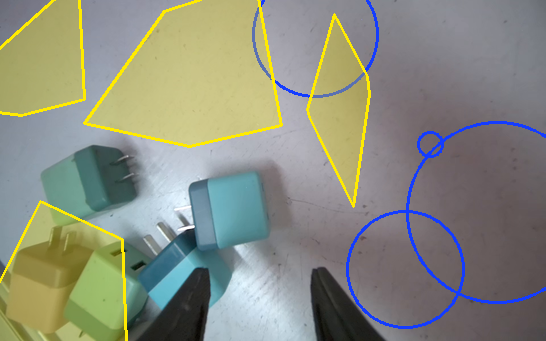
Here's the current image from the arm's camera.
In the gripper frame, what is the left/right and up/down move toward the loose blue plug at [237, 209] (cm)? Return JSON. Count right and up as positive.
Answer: {"right_cm": -1.8, "up_cm": 1.6}
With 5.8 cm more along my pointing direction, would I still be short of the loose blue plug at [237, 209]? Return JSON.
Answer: {"answer": false}
